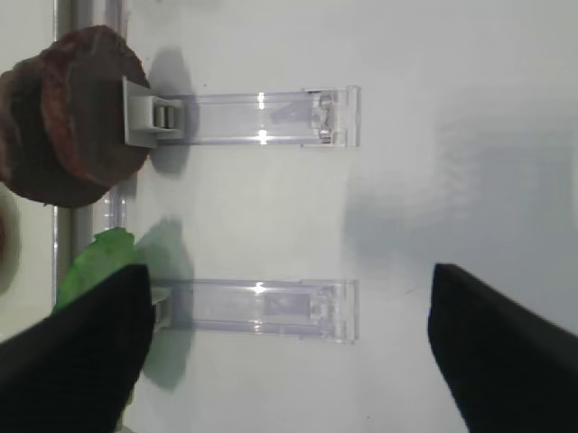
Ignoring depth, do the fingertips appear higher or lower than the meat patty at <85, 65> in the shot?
The fingertips are lower in the shot.

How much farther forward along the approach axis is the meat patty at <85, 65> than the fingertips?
It's 0.132 m.

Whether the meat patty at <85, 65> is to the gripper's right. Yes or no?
No.

